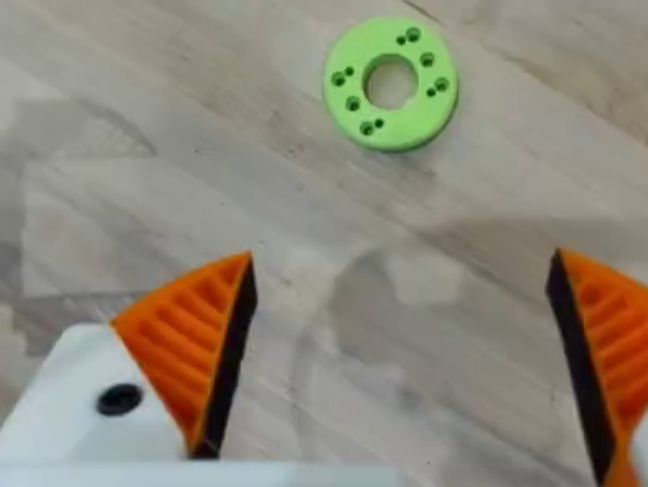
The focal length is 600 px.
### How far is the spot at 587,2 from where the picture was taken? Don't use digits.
Forty centimetres

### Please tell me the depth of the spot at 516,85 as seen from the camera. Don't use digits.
Forty centimetres

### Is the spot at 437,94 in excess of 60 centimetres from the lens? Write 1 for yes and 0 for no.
0

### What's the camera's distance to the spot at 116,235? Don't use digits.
Forty-five centimetres

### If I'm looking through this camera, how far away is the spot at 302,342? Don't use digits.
Forty-three centimetres

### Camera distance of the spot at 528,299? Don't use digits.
Forty-one centimetres

